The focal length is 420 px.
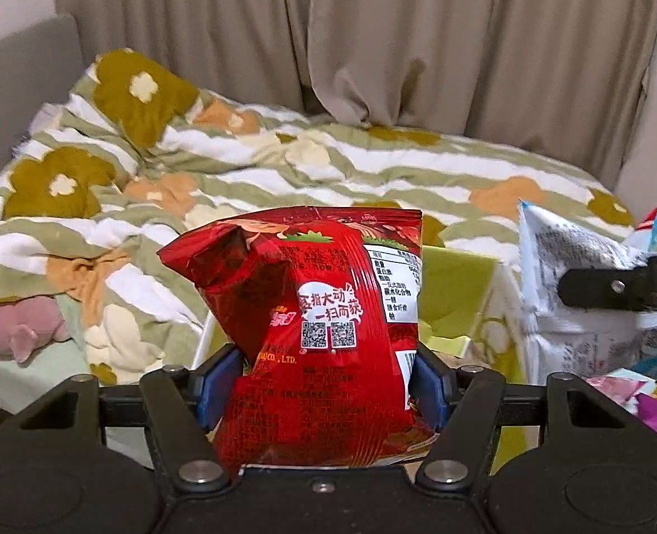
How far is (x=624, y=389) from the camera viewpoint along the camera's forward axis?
1.174ft

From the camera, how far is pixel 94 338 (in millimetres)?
604

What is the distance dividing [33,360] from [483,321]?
71.2 centimetres

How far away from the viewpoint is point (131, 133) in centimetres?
96.9

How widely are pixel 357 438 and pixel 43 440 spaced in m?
0.087

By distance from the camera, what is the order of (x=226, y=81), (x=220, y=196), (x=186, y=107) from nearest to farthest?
1. (x=220, y=196)
2. (x=186, y=107)
3. (x=226, y=81)

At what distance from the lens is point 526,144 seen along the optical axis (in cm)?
136.4

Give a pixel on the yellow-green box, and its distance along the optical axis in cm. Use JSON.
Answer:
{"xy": [459, 288], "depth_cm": 39.1}

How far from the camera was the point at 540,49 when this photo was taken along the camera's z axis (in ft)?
3.726

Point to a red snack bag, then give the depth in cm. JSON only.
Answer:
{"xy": [325, 327], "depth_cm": 11.5}

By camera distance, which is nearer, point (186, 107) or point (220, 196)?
point (220, 196)

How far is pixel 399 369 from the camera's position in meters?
0.120

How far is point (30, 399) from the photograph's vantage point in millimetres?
604

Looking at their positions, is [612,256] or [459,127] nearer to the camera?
[612,256]

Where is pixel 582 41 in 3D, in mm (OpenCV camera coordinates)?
(869, -759, 1066)

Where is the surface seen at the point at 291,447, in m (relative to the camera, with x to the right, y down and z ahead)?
(-0.011, 0.054, 0.117)

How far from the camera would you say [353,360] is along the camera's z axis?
115 millimetres

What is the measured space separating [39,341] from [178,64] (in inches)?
43.20

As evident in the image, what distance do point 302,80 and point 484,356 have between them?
3.936 feet
